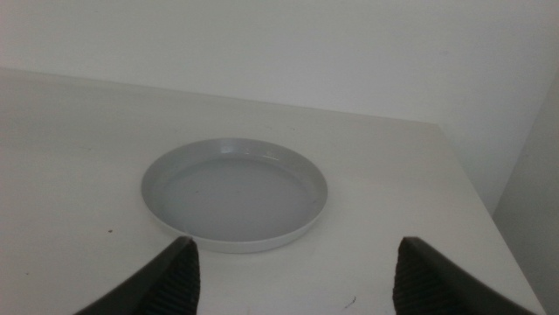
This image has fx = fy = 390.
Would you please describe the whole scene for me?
A round, shallow grey dish rests on a pale, mostly bare tabletop with a few small dark marks on it. Behind the table is a plain, light-coloured wall, and the lighting is rather dim. Two dark gripper fingers reach into view from the bottom edge of the picture.
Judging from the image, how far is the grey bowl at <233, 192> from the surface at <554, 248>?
around 44.2cm
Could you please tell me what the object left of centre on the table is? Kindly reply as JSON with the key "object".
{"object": "round, shallow grey dish or tray"}
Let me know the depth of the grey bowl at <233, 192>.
around 41.5cm
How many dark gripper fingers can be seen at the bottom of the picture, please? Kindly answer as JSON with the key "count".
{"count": 2}
